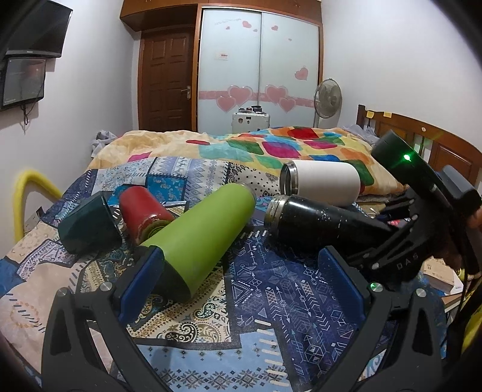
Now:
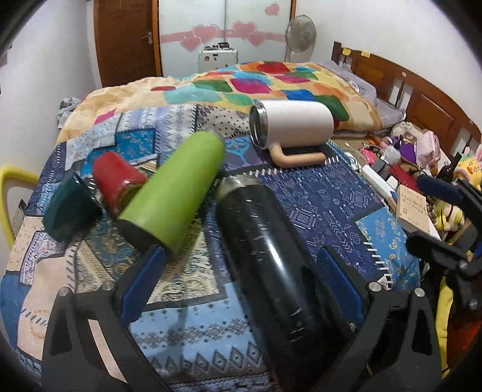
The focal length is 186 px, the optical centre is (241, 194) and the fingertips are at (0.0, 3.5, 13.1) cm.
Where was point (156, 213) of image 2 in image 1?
[179, 249]
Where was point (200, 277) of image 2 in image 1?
[213, 323]
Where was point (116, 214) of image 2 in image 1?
[136, 244]
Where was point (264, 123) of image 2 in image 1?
[295, 181]
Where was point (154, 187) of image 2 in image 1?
[181, 225]
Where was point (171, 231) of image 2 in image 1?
[192, 271]
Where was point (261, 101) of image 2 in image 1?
[292, 160]
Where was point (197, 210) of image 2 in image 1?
[221, 258]
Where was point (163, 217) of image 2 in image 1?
[186, 255]
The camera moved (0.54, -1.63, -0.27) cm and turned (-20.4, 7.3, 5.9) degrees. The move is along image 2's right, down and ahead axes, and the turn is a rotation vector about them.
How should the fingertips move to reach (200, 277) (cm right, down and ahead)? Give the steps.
Same point in image 1: (213, 323)
Lens distortion: too large to triangulate
Estimated depth ≈ 16.1 cm
Right of the camera ≈ -3.9 cm
Down from the camera ≈ 7.9 cm
Offset = (right, down, depth) - fingertips = (-3.9, 7.9, 16.1) - (0.0, 3.5, 13.1) = (-3.9, 4.4, 3.0) cm
Between the fingers? no
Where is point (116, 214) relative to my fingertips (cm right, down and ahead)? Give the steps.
Same point in image 1: (136, 244)
Lens distortion: too large to triangulate
Estimated depth ≈ 17.2 cm
Right of the camera ≈ -13.9 cm
Down from the camera ≈ 2.3 cm
Offset = (right, down, depth) - fingertips = (-13.9, 2.3, 17.2) - (0.0, 3.5, 13.1) = (-13.9, -1.2, 4.1) cm
Between the fingers? no
